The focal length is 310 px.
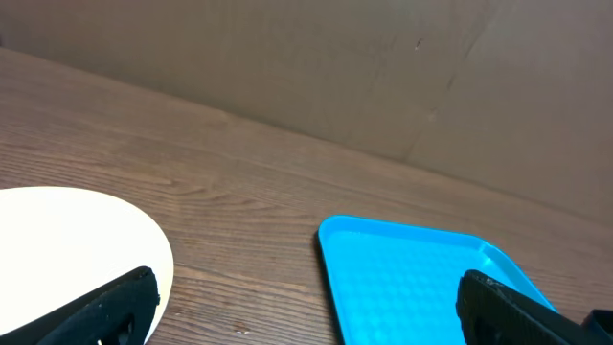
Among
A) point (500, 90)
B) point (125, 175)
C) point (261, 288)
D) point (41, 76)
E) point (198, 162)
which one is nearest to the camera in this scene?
point (261, 288)

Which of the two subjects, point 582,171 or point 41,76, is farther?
point 582,171

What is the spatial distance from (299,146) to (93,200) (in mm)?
353

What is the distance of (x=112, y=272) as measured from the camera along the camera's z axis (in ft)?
0.825

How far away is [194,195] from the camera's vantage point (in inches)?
14.45

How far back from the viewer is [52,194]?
0.865ft

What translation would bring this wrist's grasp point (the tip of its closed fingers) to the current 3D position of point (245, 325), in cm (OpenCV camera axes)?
(-5.0, 9.1, 16.0)

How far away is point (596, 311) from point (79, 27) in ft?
2.773

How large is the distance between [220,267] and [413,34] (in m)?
0.484

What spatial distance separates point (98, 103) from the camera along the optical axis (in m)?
0.464

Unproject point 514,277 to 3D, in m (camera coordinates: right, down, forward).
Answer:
(0.285, 0.143, 0.425)

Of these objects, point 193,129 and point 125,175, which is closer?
point 125,175

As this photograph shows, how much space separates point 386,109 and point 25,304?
0.570 metres

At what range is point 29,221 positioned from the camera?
249mm

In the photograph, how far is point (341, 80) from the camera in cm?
57.3

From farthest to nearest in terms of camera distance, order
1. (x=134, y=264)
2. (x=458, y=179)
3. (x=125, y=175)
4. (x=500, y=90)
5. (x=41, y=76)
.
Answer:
(x=458, y=179)
(x=500, y=90)
(x=41, y=76)
(x=125, y=175)
(x=134, y=264)

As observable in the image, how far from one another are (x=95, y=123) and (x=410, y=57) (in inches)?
20.11

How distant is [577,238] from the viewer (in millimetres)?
650

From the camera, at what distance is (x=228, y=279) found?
28.7cm

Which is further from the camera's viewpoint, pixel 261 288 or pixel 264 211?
pixel 264 211

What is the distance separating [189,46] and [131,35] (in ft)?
0.315

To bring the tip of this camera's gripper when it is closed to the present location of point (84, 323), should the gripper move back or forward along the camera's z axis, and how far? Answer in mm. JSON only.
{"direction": "back", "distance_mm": 30}

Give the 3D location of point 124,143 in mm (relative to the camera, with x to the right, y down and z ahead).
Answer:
(-240, -40, 405)

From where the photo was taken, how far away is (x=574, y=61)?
0.571 metres

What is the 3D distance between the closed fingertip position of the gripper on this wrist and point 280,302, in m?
0.209

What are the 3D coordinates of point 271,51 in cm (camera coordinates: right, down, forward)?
(-6.3, -21.3, 54.1)

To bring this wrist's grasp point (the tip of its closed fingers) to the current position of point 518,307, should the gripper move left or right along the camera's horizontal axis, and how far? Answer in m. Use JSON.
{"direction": "right", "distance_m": 0.049}
